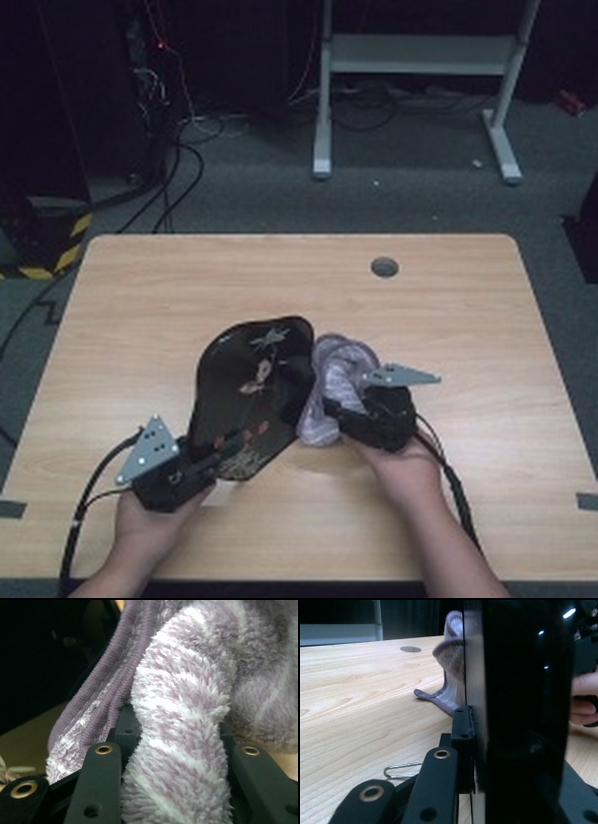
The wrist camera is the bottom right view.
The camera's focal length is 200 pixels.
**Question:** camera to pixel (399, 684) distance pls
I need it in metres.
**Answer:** approx. 0.331 m

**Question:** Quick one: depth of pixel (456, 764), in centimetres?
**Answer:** approx. 7.1 cm

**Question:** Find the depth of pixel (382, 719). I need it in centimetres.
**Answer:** approx. 24.8 cm

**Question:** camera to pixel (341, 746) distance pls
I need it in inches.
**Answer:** approx. 8.1 in

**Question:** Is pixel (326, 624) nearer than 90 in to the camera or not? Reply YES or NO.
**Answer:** YES

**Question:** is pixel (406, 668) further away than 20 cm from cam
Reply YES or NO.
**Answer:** YES

